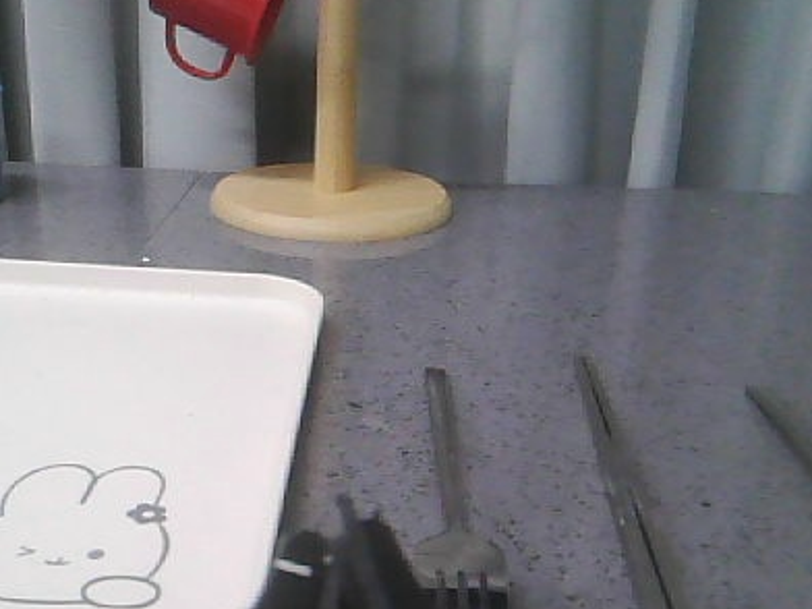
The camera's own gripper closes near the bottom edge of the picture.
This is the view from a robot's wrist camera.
Prompt: How much more must the gripper move forward for its fingers to be level with the fork at (454, 514)? A rough figure will do.
Response: around 7 in

Prompt: Align with the fork at (454, 514): left or right?
Response: right

